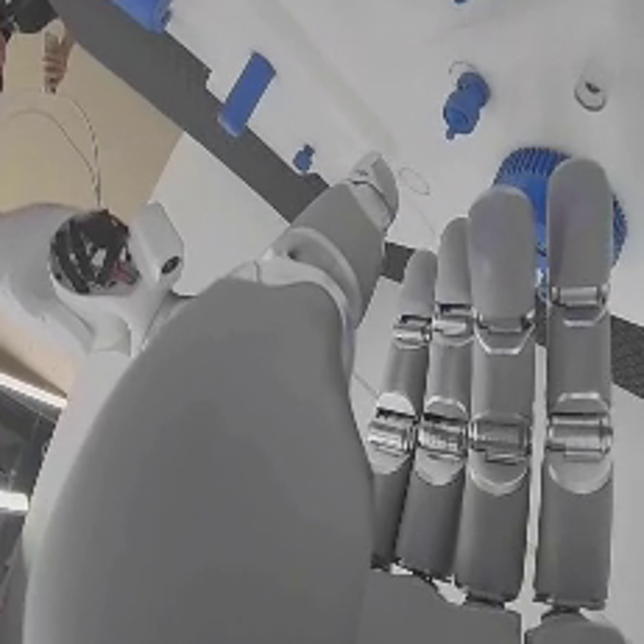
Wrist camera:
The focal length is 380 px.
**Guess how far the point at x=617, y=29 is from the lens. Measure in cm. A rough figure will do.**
7 cm

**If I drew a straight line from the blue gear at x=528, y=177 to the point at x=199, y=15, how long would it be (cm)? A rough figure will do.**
21 cm

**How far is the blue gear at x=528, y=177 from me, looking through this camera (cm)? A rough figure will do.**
13 cm

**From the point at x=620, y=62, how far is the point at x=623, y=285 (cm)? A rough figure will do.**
11 cm

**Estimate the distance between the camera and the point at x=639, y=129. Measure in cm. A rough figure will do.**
9 cm

